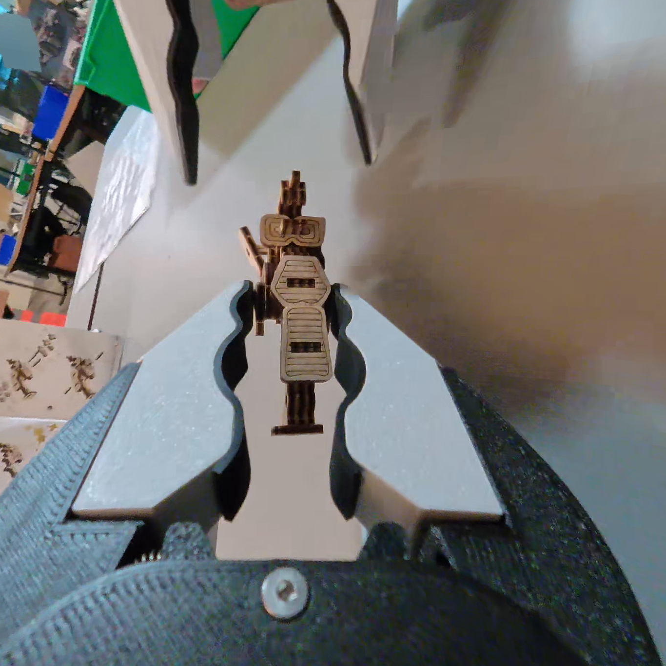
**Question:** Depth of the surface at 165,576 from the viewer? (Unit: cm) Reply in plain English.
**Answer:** The surface at 165,576 has a depth from the camera of 5.0 centimetres.

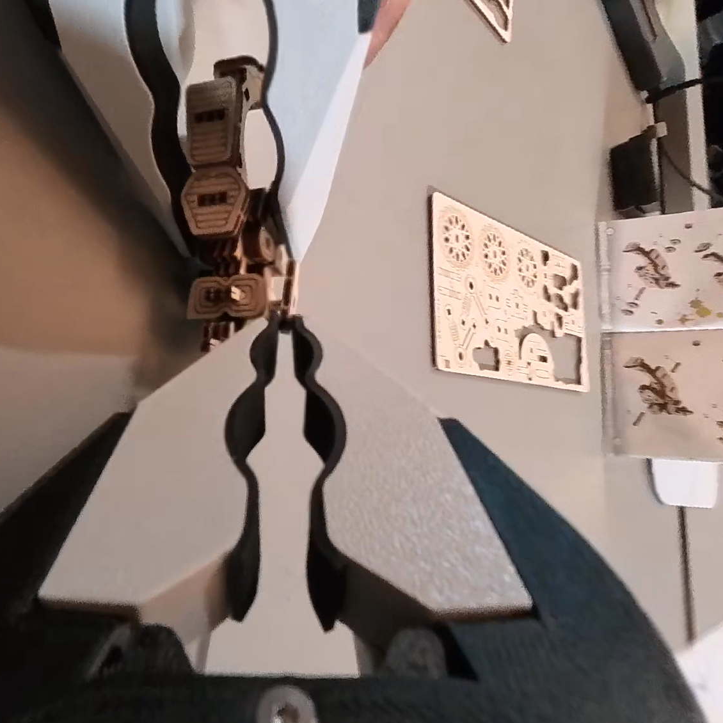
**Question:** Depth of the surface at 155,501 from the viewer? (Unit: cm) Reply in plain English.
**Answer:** The surface at 155,501 has a depth from the camera of 7.3 centimetres.

